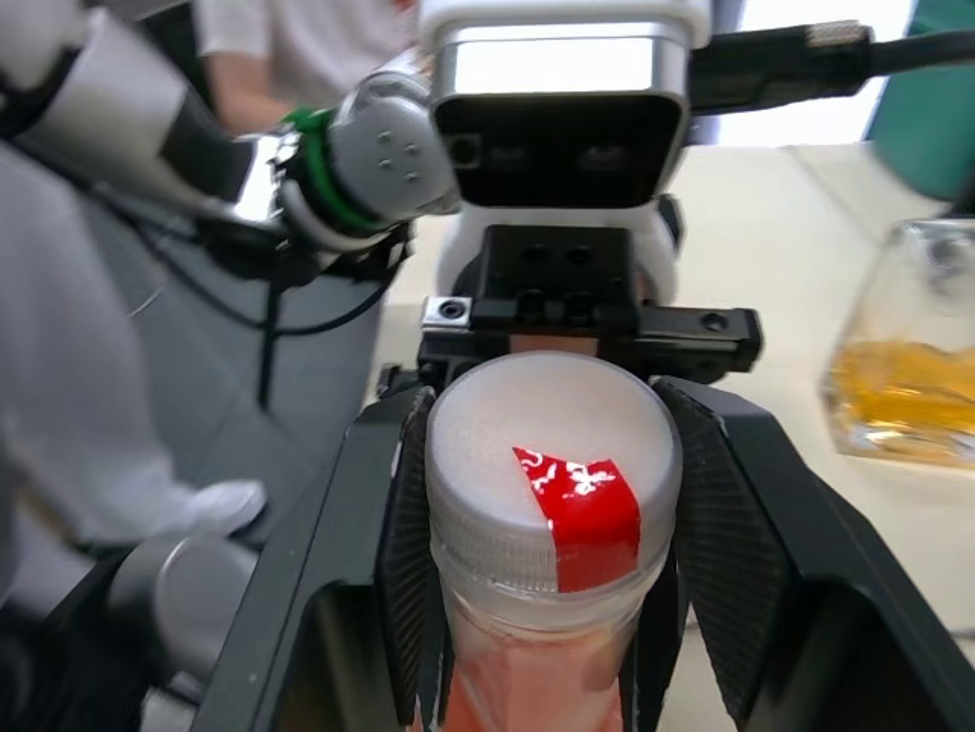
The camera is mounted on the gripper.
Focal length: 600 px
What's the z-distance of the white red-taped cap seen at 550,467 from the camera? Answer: About 8 cm from the camera.
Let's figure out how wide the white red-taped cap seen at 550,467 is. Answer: Maybe 3 cm.
